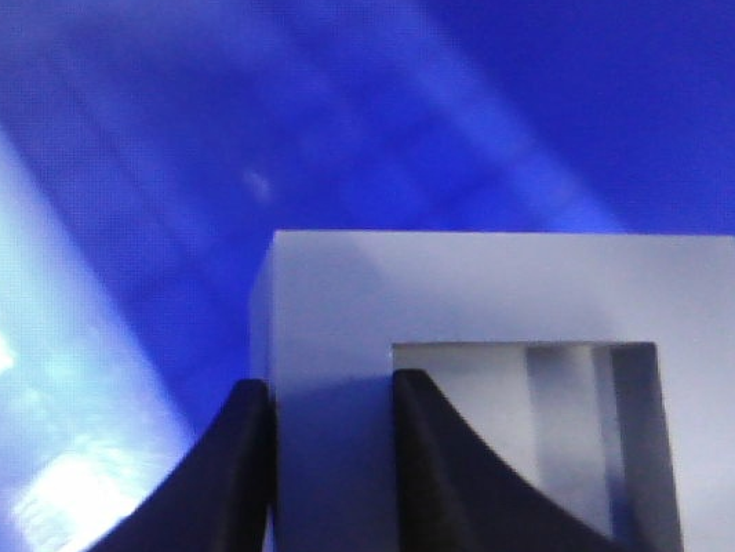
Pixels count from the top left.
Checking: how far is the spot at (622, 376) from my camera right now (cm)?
13.9 cm
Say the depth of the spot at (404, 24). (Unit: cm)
30.7 cm
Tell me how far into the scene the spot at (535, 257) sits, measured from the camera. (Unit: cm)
13.0 cm
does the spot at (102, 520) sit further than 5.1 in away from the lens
Yes
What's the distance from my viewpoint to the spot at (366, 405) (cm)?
11.7 cm
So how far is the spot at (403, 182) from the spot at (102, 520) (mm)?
166 mm
